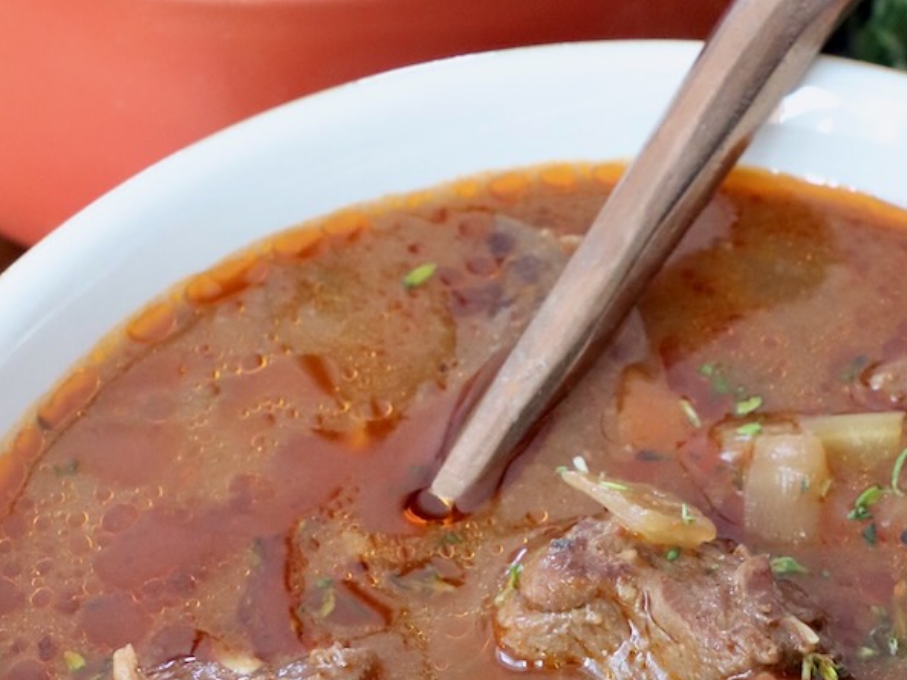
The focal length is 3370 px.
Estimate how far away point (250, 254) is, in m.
0.377
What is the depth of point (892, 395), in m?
0.364
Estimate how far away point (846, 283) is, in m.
0.379
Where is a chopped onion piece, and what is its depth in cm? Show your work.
Pixel: (644, 509)
Opposite edges: (562, 471), (713, 540)
Apparent size = sqrt((713 - 562)^2 + (540 - 471)^2) = 166 px
True size ≈ 1.7 cm
Depth = focal length * true size / apparent size = 3370 * 1.7 / 166 = 34.5 cm
